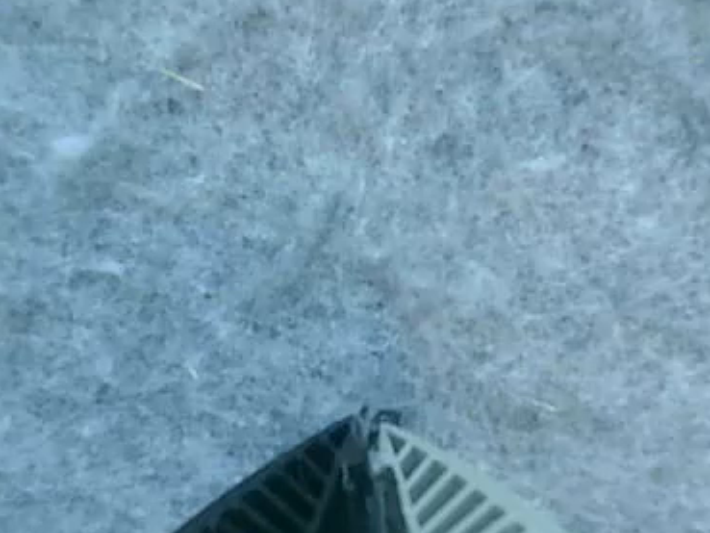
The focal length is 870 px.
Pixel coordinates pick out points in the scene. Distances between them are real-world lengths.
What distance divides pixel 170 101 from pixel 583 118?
0.055 meters

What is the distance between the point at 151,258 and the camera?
0.394 feet

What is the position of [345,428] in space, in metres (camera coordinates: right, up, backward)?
(-0.001, -0.022, -0.118)

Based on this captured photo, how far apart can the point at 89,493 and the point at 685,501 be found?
83 millimetres

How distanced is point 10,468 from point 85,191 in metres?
0.041

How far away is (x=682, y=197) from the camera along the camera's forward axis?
11.3 centimetres

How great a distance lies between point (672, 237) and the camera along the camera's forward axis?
0.113 metres

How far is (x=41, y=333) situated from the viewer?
0.404ft

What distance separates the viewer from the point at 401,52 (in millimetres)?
114

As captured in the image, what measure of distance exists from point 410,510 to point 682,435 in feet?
0.132

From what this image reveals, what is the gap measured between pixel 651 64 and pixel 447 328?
0.044m

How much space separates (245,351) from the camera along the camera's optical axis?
12.0 cm

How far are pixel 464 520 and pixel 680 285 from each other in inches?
1.71

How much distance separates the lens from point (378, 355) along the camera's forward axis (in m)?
0.118

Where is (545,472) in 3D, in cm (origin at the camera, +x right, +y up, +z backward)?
(2.6, -2.8, -11.7)

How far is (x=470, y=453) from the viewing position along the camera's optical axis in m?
0.118

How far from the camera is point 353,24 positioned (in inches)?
4.52

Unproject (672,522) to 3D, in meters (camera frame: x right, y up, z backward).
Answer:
(0.043, -0.035, -0.116)
